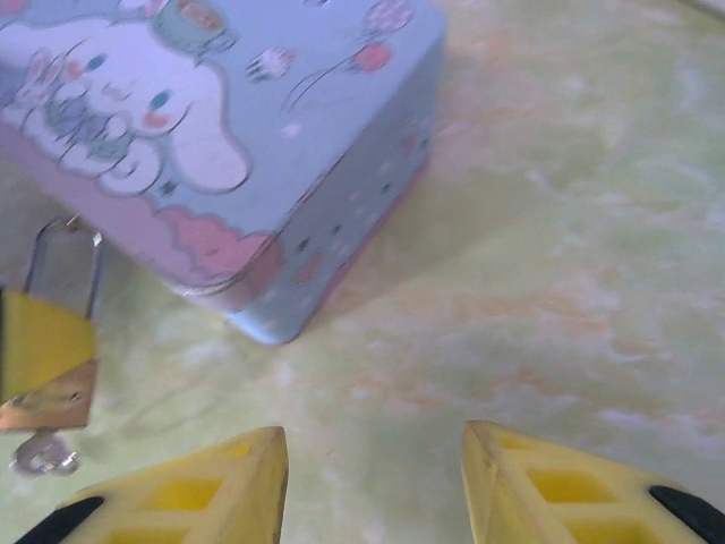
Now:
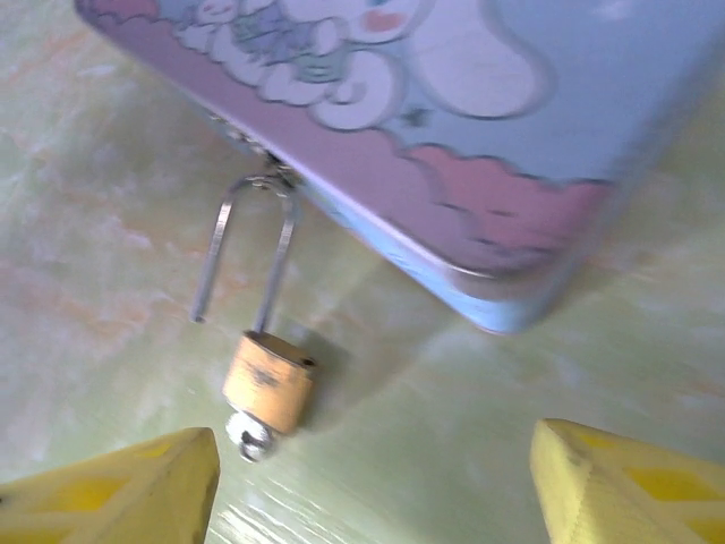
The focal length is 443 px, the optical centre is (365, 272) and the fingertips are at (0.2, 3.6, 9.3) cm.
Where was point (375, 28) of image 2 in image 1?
[150, 125]
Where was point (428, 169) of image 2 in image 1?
[172, 223]
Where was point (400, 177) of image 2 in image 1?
[149, 227]
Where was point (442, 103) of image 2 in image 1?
[185, 180]
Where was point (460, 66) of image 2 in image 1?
[200, 157]
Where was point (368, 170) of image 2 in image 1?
[129, 222]
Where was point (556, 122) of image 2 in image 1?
[251, 196]
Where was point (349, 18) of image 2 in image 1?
[134, 115]
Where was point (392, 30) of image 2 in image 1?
[161, 128]
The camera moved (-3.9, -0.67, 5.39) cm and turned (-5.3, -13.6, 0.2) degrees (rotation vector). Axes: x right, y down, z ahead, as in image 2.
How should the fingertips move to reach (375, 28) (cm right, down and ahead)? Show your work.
Match in image 1: (150, 125)
Lens distortion: small
Without the rotation = (150, 125) rotated by (5.3, 13.6, -0.2) degrees = (263, 93)
Shift in x = 263 - 375 = -112 px
Pixels from centre = 263 - 365 = -102 px
Depth = (focal length · move right - pixels from centre · move ahead) / shift = (443 · (-3.9) - (-102) · 5.39) / (-112) = (-1727.7 - (-549.78)) / (-112) = -1177.92 / (-112) = 10.5 cm
Right of the camera = (x - centre x) · depth / focal length = (375 - 365) · 10.5 / 443 = 0.2 cm
Down from the camera = (y - centre y) · depth / focal length = (28 - 272) · 10.5 / 443 = -5.8 cm
From the fingertips = (right, down, depth) - fingertips = (0.2, -5.8, 10.5) - (0.2, 3.6, 9.3) = (0.0, -9.4, 1.2) cm
Between the fingers? no
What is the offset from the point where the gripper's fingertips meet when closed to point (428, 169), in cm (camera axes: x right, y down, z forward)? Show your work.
Match in image 1: (172, 223)
Lens distortion: small
Without the rotation = (172, 223) rotated by (5.3, 13.6, -0.2) degrees = (285, 186)
Shift in x = 285 - 428 = -143 px
Pixels from centre = 285 - 365 = -80 px
Depth = (focal length · move right - pixels from centre · move ahead) / shift = (443 · (-3.9) - (-80) · 5.39) / (-143) = (-1727.7 - (-431.2)) / (-143) = -1296.5 / (-143) = 9.1 cm
Right of the camera = (x - centre x) · depth / focal length = (428 - 365) · 9.1 / 443 = 1.3 cm
Down from the camera = (y - centre y) · depth / focal length = (169 - 272) · 9.1 / 443 = -2.1 cm
From the fingertips = (right, down, depth) - fingertips = (1.3, -2.1, 9.1) - (0.2, 3.6, 9.3) = (1.1, -5.7, -0.2) cm
Between the fingers? no
